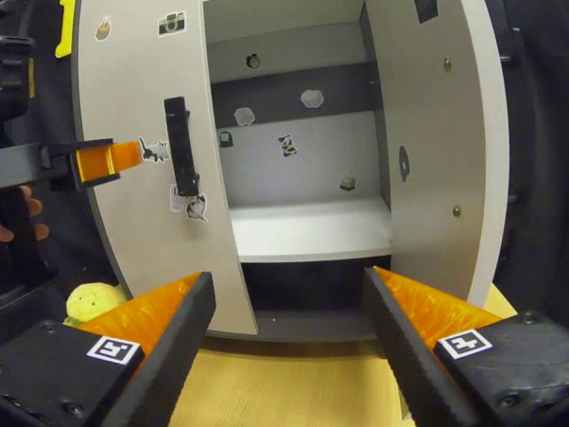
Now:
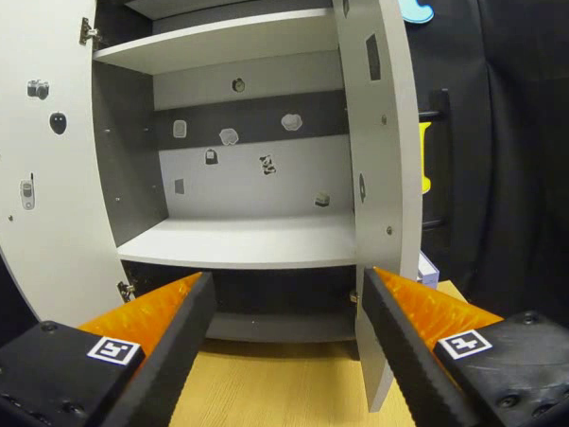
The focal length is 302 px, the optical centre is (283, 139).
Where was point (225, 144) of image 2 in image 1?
[240, 124]
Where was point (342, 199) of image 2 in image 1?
[370, 182]
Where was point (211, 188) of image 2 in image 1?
[226, 174]
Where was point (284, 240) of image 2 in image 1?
[308, 229]
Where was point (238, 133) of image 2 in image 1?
[254, 113]
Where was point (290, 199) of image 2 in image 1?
[312, 183]
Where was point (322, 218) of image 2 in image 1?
[349, 203]
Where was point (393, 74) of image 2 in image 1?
[462, 1]
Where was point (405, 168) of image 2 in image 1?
[487, 120]
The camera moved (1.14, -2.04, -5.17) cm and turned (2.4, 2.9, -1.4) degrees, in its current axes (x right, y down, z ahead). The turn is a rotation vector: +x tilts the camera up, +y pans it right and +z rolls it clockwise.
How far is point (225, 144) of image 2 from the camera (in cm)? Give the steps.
Match in image 1: (240, 124)
Lens distortion: small
Without the rotation = (240, 124) rotated by (-2.4, -2.9, 1.4) degrees = (225, 135)
Shift in y = 135 - 144 = -9 px, too small to triangulate
Depth ≈ 63.8 cm
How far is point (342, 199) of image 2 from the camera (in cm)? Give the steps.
Match in image 1: (370, 182)
Lens distortion: too large to triangulate
Depth ≈ 61.7 cm
